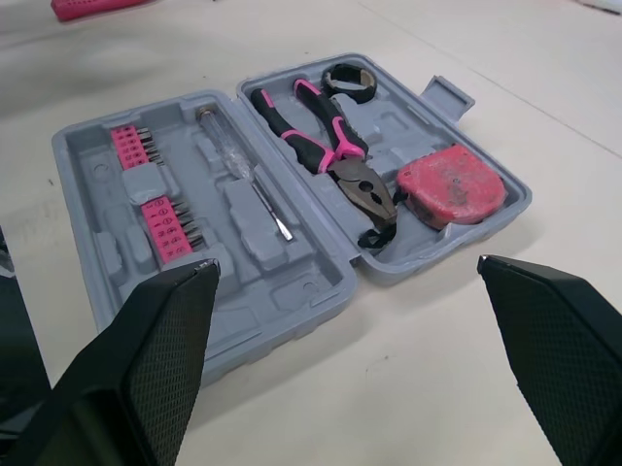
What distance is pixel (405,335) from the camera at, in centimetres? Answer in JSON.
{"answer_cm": 18.9}

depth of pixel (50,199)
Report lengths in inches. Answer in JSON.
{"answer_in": 9.4}

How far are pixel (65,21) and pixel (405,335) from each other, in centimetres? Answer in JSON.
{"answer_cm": 46.2}

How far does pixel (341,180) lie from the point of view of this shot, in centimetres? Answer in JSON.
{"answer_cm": 23.8}

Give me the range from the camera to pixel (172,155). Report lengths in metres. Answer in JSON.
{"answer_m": 0.255}

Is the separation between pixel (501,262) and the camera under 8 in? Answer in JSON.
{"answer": true}

